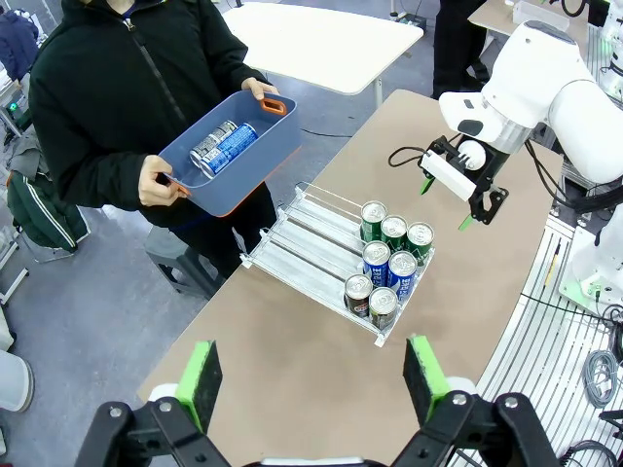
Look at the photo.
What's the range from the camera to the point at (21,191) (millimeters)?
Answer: Around 1526 mm.
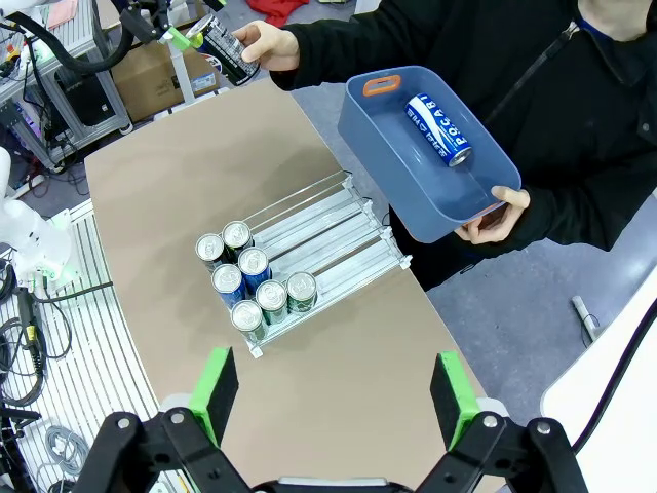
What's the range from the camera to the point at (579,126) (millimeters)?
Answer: Around 476 mm.
